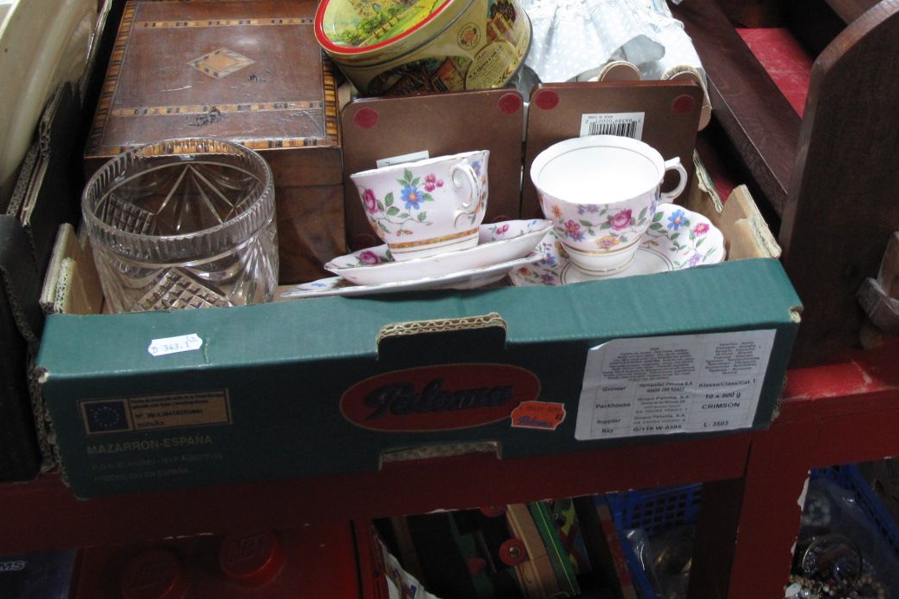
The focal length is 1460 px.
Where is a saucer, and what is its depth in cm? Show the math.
Location: (411, 284)
Endpoints: (278, 296), (541, 257)
Size in the image = √((541 - 278)² + (296 - 257)²) = 266 px
Real size ≈ 15.1 cm
Depth = focal length · real size / size in the image = 1460 · 15.1 / 266 = 82.9 cm
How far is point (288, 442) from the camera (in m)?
0.786
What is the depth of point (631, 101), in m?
0.909
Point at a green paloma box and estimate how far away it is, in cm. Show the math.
Location: (414, 379)
Endpoints: (47, 406), (791, 340)
Size in the image = √((791 - 47)² + (406 - 340)²) = 747 px
Real size ≈ 40.1 cm
Depth = focal length · real size / size in the image = 1460 · 40.1 / 747 = 78.4 cm
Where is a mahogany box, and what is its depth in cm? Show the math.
Location: (234, 104)
Endpoints: (127, 10), (343, 205)
Size in the image = √((343 - 127)² + (205 - 10)²) = 291 px
Real size ≈ 17.9 cm
Depth = focal length · real size / size in the image = 1460 · 17.9 / 291 = 89.8 cm
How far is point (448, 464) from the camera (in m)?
0.846
